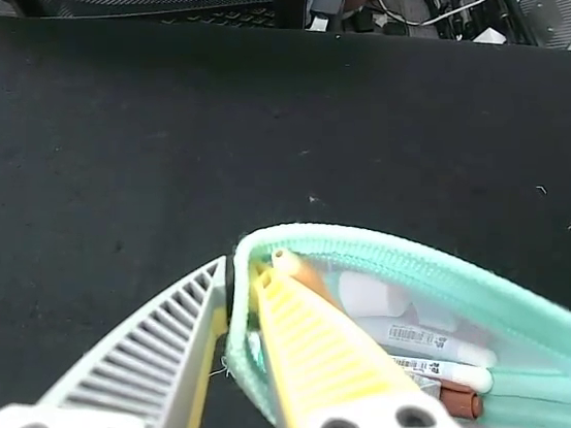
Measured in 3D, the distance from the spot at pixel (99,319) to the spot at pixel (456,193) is 24 cm.
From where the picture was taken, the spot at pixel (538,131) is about 33 cm away.
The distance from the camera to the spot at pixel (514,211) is 31 cm.
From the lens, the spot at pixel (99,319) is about 27 cm away.
